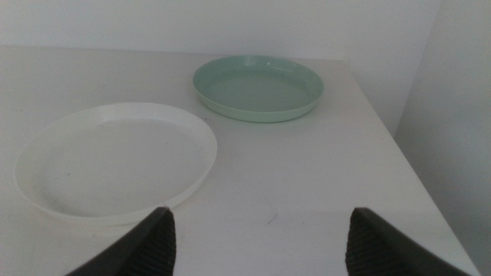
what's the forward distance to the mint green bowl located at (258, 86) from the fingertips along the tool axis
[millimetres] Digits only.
431
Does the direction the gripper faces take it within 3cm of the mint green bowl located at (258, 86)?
No.
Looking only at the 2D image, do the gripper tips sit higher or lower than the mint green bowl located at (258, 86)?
Lower.
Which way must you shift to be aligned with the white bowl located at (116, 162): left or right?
left
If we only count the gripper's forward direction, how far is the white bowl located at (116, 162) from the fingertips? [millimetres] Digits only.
233
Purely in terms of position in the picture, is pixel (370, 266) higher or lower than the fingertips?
Lower.
